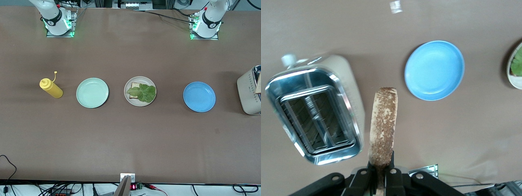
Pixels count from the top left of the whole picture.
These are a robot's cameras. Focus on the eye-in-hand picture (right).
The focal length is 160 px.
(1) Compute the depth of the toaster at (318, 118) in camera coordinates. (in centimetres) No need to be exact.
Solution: Depth: 35 centimeters.
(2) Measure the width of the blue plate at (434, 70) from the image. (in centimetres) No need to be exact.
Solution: It's about 20 centimeters across.
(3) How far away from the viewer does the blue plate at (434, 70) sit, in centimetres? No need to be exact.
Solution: About 53 centimeters from the camera.
